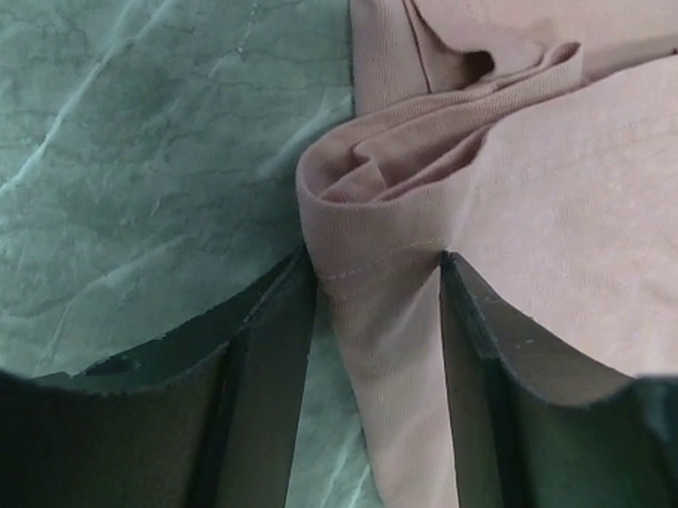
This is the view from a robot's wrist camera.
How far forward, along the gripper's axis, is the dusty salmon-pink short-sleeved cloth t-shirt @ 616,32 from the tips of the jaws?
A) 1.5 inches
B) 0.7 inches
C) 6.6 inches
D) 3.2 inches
D)
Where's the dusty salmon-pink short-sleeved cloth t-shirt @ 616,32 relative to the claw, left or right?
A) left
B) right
B)
